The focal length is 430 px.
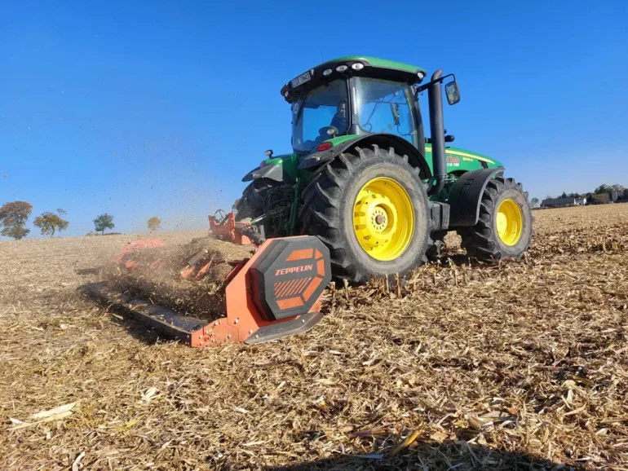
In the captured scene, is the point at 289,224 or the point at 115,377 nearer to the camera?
the point at 115,377

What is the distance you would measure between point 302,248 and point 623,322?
2.12 meters

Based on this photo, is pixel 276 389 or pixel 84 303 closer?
pixel 276 389

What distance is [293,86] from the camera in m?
5.05

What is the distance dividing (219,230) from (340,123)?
5.74 feet

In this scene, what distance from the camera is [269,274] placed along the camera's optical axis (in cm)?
287

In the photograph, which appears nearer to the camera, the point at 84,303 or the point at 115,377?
the point at 115,377

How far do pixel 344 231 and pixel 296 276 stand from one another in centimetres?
80

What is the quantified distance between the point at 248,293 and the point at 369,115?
2.76 metres

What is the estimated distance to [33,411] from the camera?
6.53ft

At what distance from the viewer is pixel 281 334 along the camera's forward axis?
2953mm

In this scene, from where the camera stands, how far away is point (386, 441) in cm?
161

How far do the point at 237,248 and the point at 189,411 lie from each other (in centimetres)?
183

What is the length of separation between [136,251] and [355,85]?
9.73 ft

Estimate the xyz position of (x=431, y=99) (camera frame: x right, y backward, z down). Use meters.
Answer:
(1.41, -5.16, -1.64)

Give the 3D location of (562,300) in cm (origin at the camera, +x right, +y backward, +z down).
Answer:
(191, -329, 50)

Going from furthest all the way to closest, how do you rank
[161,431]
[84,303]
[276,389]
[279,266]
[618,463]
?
[84,303], [279,266], [276,389], [161,431], [618,463]

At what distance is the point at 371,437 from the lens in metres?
1.65

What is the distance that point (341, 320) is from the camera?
313cm

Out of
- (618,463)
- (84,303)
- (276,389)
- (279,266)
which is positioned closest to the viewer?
(618,463)

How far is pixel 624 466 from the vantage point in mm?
1430

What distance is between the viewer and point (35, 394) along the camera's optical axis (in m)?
2.19

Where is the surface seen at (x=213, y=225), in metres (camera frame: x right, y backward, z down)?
(-1.03, -4.38, -0.10)
